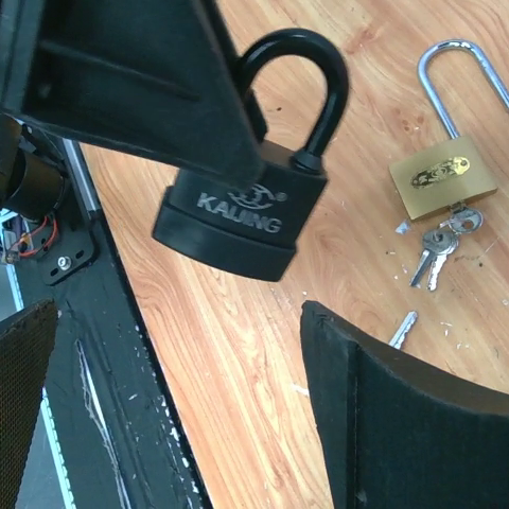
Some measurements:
After a left-right flip of the picture, where would the key at (440, 239) sit relative to the black padlock at (233, 228): right or left?
Left.
Sorting the image centre and the key at (440, 239) by x descending, which comes first, the centre or the object?
The object.
If the key at (440, 239) and the black padlock at (233, 228) were towed in a line straight toward the camera, would the black padlock at (233, 228) be in front?
Yes.
